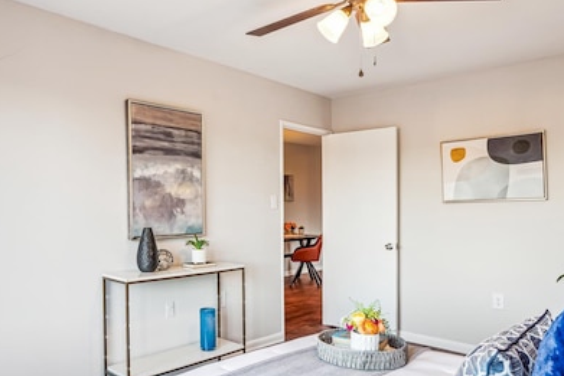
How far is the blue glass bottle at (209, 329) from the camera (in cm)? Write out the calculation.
Endpoints: (208, 306), (208, 351)
Real span: about 32.1 cm
Apparent span = 351 - 306 = 45 px
Focal length: about 460 px
Depth = focal length * real span / apparent span = 460 * 32.1 / 45 = 328.1 cm
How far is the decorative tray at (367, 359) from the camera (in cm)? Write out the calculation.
Endpoints: (316, 346), (408, 356)
Real span: about 37.7 cm
Apparent span = sqrt((408 - 316)^2 + (356 - 346)^2) = 93 px
Depth = focal length * real span / apparent span = 460 * 37.7 / 93 = 186.5 cm
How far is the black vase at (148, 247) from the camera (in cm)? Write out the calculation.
Endpoints: (147, 227), (147, 272)
Real span: about 29.8 cm
Apparent span = 272 - 227 = 45 px
Depth = focal length * real span / apparent span = 460 * 29.8 / 45 = 304.6 cm
